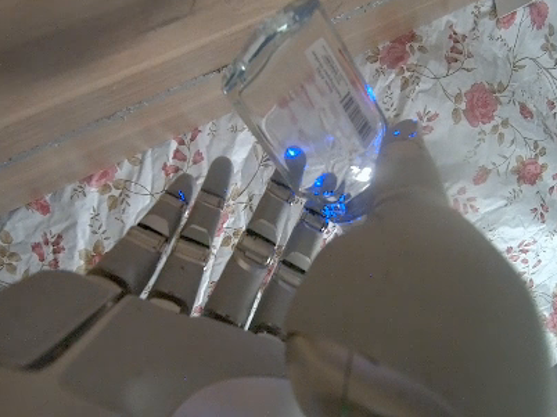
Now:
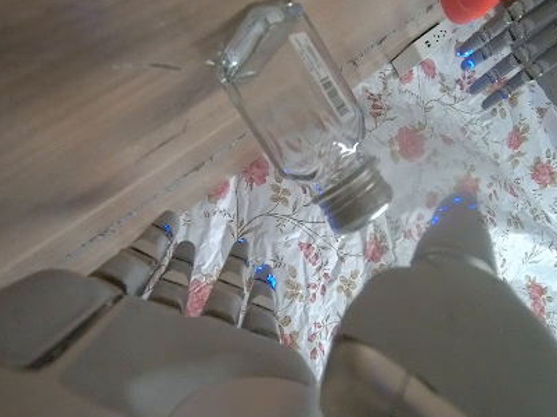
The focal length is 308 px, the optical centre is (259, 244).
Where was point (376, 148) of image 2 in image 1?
[438, 102]
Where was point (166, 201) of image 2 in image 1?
[186, 101]
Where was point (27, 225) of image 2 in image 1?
[4, 80]
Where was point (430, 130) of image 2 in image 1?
[509, 95]
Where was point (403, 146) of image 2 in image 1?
[471, 106]
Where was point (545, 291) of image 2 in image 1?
out of view
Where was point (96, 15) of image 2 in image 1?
out of view
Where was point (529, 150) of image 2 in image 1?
out of view
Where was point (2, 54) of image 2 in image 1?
out of view
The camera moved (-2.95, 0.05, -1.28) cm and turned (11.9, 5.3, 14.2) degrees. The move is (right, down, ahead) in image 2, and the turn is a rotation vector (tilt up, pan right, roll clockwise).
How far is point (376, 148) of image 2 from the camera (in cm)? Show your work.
Match in image 1: (438, 102)
Lens distortion: small, but non-square pixels can throw off triangulation
Depth: about 70.5 cm
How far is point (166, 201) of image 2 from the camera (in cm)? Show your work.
Match in image 1: (186, 101)
Lens distortion: small, but non-square pixels can throw off triangulation
Depth: about 37.7 cm
